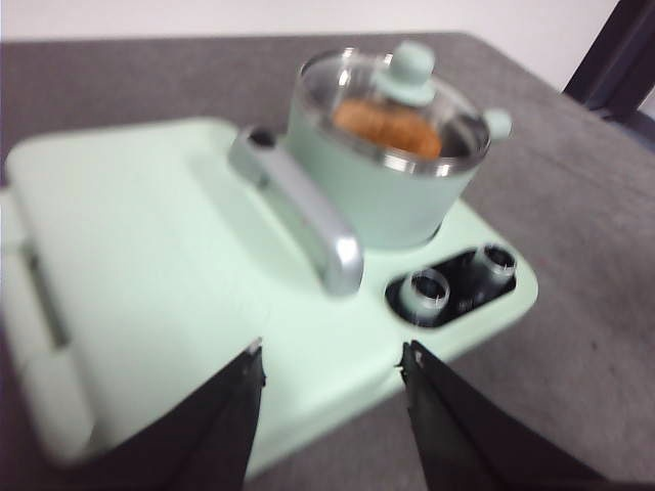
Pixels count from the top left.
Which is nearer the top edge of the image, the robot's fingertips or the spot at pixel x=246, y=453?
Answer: the robot's fingertips
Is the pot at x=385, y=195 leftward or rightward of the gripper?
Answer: right
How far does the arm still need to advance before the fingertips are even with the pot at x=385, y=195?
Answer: 21.6 centimeters
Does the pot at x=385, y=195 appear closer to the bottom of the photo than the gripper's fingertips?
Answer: no
